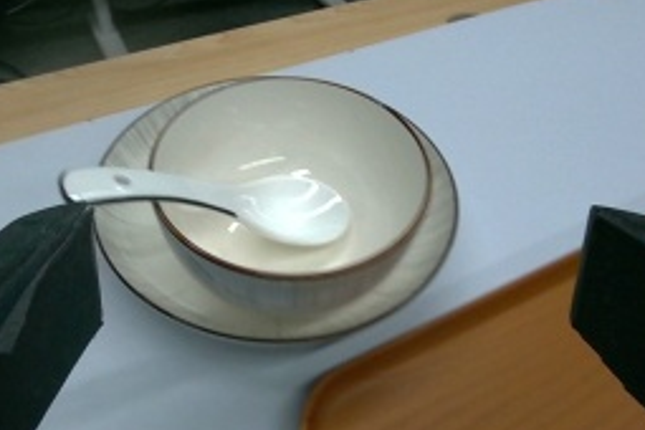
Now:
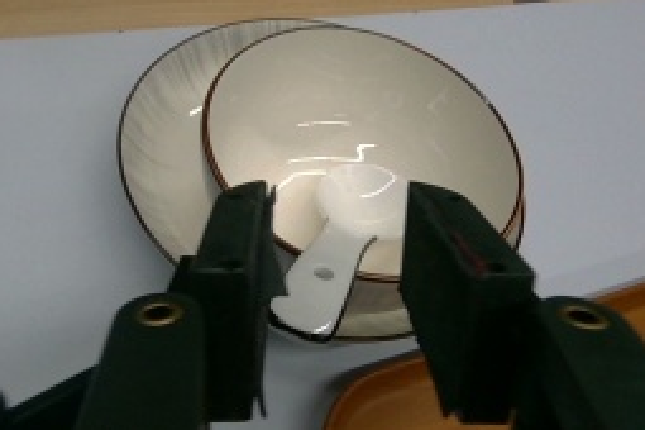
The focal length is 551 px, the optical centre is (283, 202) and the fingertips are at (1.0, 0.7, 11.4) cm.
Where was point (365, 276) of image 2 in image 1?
[298, 276]
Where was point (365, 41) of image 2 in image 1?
[283, 87]
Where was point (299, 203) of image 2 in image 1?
[244, 228]
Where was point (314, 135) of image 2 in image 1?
[256, 173]
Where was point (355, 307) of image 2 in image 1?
[309, 307]
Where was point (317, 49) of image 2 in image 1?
[243, 102]
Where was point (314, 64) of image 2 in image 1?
[243, 114]
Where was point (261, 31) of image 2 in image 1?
[195, 97]
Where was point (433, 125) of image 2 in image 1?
[354, 143]
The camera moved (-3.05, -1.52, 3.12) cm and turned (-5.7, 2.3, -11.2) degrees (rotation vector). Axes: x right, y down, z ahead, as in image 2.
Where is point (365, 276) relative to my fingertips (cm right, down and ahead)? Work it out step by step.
Match in image 1: (298, 276)
Lens distortion: small
With the camera's turn undone = (298, 276) rotated by (5.7, -2.3, 11.2) degrees = (267, 220)
Shift in x = 267 - 365 = -98 px
Pixels from centre = 267 - 283 = -16 px
Depth = (focal length * move right - pixels from centre * move ahead) / shift = (551 * (-3.05) - (-16) * 3.12) / (-98) = (-1680.55 - (-49.92)) / (-98) = -1630.63 / (-98) = 16.6 cm
Right of the camera = (x - centre x) * depth / focal length = (365 - 283) * 16.6 / 551 = 2.5 cm
Down from the camera = (y - centre y) * depth / focal length = (276 - 202) * 16.6 / 551 = 2.2 cm
From the fingertips = (right, down, depth) - fingertips = (2.5, 2.2, 16.6) - (1.0, 0.7, 11.4) = (1.5, 1.5, 5.2) cm
Between the fingers? no
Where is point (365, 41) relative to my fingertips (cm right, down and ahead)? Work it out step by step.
Match in image 1: (283, 87)
Lens distortion: small
With the camera's turn undone = (283, 87) rotated by (5.7, -2.3, 11.2) degrees = (289, 29)
Shift in x = 289 - 365 = -76 px
Pixels from centre = 289 - 283 = 6 px
Depth = (focal length * move right - pixels from centre * move ahead) / shift = (551 * (-3.05) - 6 * 3.12) / (-76) = (-1680.55 - 18.72) / (-76) = -1699.27 / (-76) = 22.4 cm
Right of the camera = (x - centre x) * depth / focal length = (365 - 283) * 22.4 / 551 = 3.3 cm
Down from the camera = (y - centre y) * depth / focal length = (41 - 202) * 22.4 / 551 = -6.5 cm
From the fingertips = (right, down, depth) - fingertips = (3.3, -6.5, 22.4) - (1.0, 0.7, 11.4) = (2.3, -7.2, 11.0) cm
Between the fingers? no
